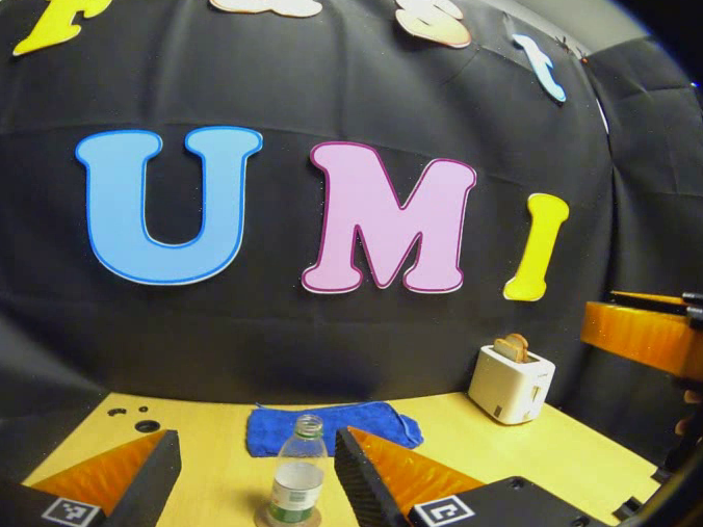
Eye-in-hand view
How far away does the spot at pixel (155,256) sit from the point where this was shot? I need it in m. 0.492
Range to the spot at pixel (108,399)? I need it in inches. 21.6
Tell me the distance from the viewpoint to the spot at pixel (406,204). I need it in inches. 24.8
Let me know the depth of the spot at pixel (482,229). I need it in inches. 27.2
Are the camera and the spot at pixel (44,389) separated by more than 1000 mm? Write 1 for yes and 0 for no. 0
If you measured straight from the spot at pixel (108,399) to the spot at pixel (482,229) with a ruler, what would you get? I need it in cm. 94.7
